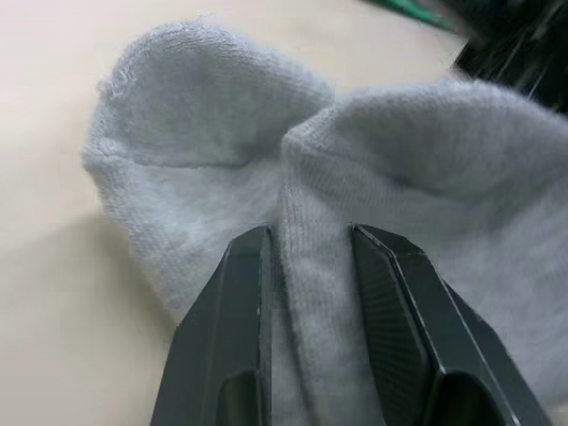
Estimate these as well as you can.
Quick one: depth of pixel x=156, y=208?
9.7 centimeters.
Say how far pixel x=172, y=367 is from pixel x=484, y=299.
7.6 centimeters.
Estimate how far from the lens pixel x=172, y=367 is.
6.0 centimeters.
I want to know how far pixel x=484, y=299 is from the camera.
10.1 centimeters.
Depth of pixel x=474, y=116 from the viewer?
8.8 centimeters.
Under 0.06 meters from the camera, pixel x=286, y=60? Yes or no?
No.
